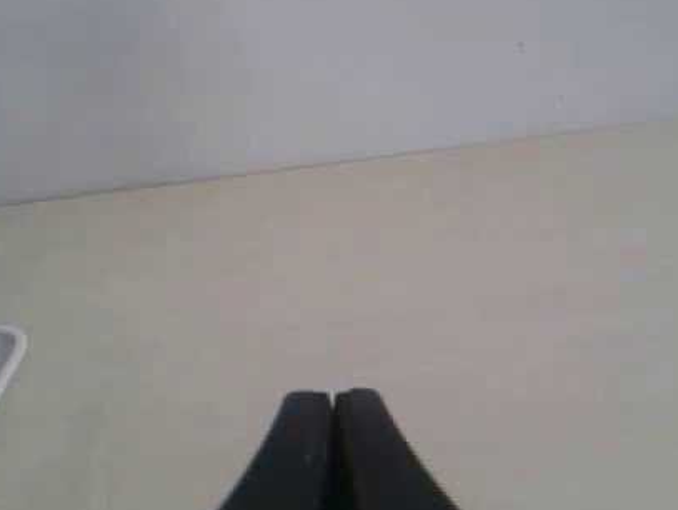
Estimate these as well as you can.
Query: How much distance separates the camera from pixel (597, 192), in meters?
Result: 0.575 meters.
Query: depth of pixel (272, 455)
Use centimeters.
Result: 9.6 centimeters.
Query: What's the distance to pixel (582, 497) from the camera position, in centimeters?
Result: 35.2 centimeters.
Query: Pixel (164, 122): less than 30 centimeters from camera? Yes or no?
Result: No.
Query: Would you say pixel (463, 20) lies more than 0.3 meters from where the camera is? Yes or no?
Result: Yes.
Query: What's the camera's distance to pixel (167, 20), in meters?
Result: 0.623 meters.
